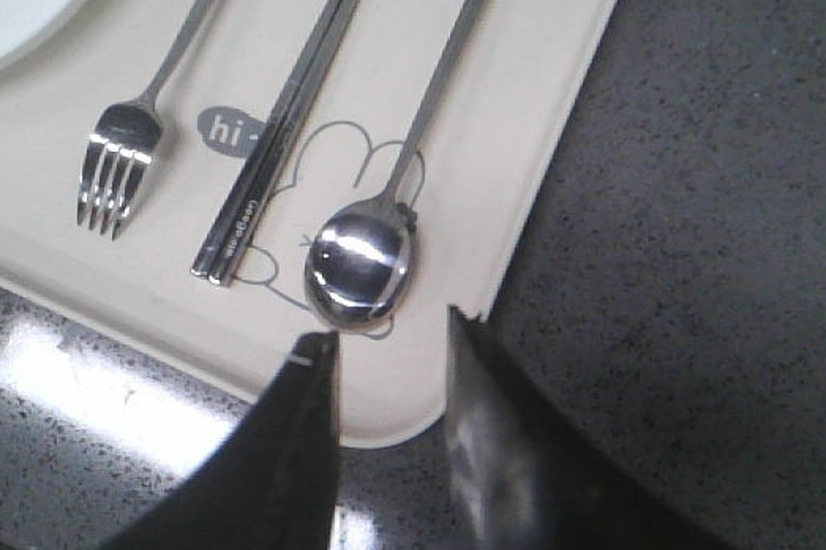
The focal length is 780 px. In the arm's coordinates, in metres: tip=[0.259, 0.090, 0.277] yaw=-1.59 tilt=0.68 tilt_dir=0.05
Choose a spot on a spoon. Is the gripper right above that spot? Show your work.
Spoon: at (360, 259)
Going straight down, the gripper lands at: (428, 410)
Offset right in the picture ~ -0.022 m
Offset up in the picture ~ 0.051 m
Picture right, in the arm's axes = (cos(yaw), sin(yaw)) = (cos(-1.59), sin(-1.59)) = (-0.019, -1.000)
Picture up, in the arm's axes = (-sin(yaw), cos(yaw)) = (1.000, -0.019)
Move = offset right * picture right + offset up * picture up = -0.022 * (-0.019, -1.000) + 0.051 * (1.000, -0.019) = (0.051, 0.021) m
New position = tip + move = (0.259, 0.090) + (0.051, 0.021) = (0.310, 0.111) m
Distance to move = sqrt(0.051**2 + 0.021**2) = 0.055 m
Lined up (within 0.02 m)? 0.055 >= 0.02, so no
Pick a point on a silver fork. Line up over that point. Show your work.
Silver fork: at (125, 136)
Going straight down, the gripper lands at: (428, 410)
Offset right in the picture ~ -0.105 m
Offset up in the picture ~ 0.097 m
Picture right, in the arm's axes = (cos(yaw), sin(yaw)) = (cos(-1.59), sin(-1.59)) = (-0.019, -1.000)
Picture up, in the arm's axes = (-sin(yaw), cos(yaw)) = (1.000, -0.019)
Move = offset right * picture right + offset up * picture up = -0.105 * (-0.019, -1.000) + 0.097 * (1.000, -0.019) = (0.099, 0.103) m
New position = tip + move = (0.259, 0.090) + (0.099, 0.103) = (0.358, 0.193) m
Distance to move = sqrt(0.099**2 + 0.103**2) = 0.143 m
Lined up before the move (within 0.02 m)? 0.143 >= 0.02, so no
